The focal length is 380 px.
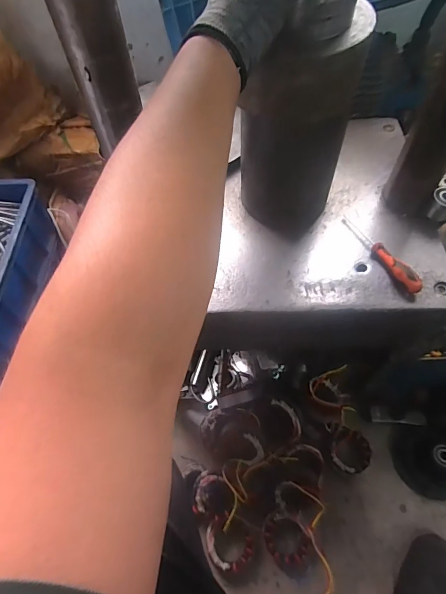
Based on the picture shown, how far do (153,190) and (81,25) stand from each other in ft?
0.87

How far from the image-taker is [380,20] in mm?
794

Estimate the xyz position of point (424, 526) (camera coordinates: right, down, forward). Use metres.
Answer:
(0.394, 0.450, 0.770)

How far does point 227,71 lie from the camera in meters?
0.28

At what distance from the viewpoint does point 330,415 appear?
0.80 m

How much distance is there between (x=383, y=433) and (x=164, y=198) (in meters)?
0.82

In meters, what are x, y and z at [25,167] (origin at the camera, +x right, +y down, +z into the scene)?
(-0.522, -0.343, 1.004)

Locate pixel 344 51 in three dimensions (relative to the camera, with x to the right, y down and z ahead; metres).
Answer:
(0.111, -0.224, 0.345)

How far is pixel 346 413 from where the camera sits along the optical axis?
819 millimetres

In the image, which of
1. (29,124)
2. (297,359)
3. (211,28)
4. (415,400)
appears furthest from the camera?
(29,124)

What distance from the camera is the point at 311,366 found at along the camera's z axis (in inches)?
34.09

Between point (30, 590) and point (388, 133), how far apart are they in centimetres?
73.1

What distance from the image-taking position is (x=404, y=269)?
499 millimetres

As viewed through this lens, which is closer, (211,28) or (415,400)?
(211,28)

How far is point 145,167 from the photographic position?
8.36 inches

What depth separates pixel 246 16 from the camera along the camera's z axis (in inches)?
11.03

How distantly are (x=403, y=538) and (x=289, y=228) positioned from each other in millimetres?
659

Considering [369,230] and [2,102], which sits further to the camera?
[2,102]

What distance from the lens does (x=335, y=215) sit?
57.7cm

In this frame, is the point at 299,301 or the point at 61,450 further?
the point at 299,301

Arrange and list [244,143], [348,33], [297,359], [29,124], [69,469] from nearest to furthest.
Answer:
[69,469]
[348,33]
[244,143]
[297,359]
[29,124]

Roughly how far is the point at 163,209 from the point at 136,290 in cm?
4.7

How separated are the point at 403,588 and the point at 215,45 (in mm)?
859
